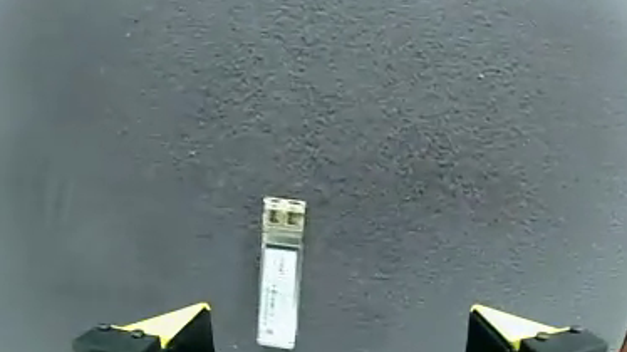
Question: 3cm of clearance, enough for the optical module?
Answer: yes

